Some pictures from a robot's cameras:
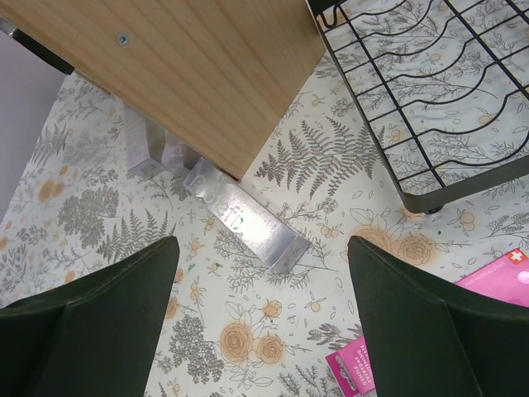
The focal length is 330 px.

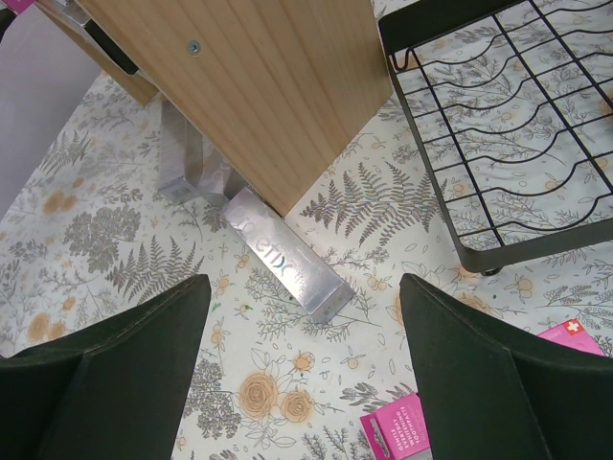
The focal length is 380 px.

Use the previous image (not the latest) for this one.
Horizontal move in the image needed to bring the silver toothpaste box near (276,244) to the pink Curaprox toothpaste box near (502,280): right.
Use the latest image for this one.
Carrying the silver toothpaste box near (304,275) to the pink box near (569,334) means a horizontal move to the right in the frame.
